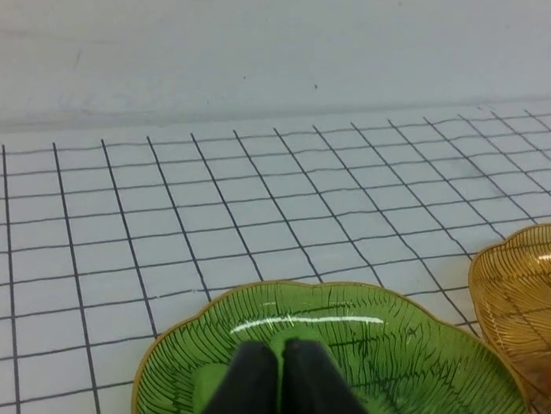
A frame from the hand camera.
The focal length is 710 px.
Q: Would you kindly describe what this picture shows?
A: A green dish with green items on it and part of an amber dish are seen with a white surface marked by a dark grid, with a blurry dark shape in the foreground.
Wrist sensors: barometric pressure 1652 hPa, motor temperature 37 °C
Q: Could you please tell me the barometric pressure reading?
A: The barometric pressure reading is 1652 hPa.
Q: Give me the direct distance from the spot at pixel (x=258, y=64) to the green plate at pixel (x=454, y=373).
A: Approximately 42.9 cm
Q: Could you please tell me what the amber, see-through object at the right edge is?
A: It is a plate or shallow dish with a wavy rim.
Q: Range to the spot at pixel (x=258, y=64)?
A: Approximately 79.2 cm
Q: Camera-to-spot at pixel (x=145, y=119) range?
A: Approximately 78.6 cm
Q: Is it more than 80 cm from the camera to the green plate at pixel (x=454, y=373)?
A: Nope
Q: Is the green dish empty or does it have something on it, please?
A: It has something on it.
